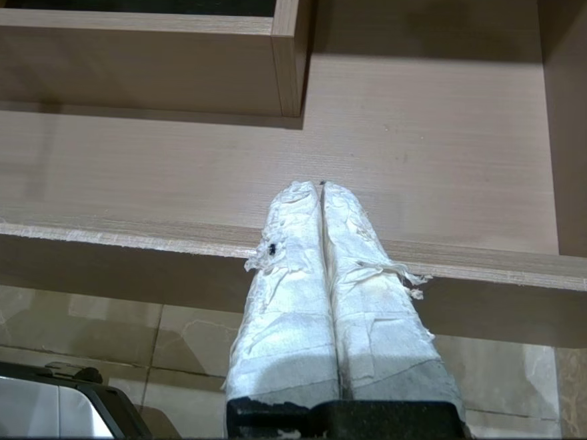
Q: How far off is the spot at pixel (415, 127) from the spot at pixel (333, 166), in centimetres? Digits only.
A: 9.3
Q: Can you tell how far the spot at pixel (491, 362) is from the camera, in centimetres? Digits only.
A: 57.9
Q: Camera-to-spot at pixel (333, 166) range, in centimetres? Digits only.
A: 43.2
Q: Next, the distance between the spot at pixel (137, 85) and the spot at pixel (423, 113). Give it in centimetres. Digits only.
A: 28.8
